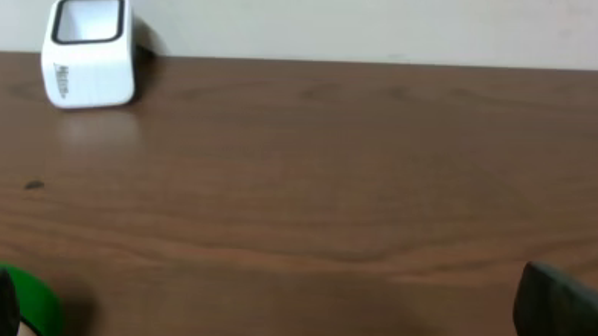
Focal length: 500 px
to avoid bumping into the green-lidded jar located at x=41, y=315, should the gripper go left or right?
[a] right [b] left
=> a
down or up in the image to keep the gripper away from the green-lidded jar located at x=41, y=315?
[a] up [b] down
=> a
